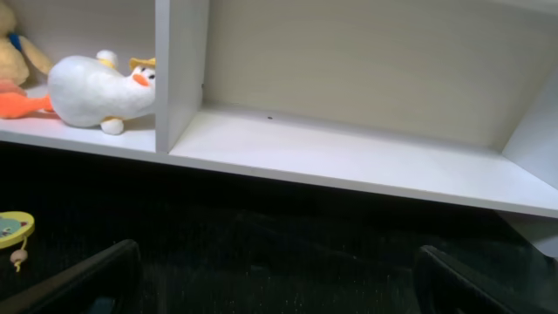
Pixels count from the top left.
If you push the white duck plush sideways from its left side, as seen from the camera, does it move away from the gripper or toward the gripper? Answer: toward the gripper
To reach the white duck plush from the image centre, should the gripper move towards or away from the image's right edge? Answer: away from
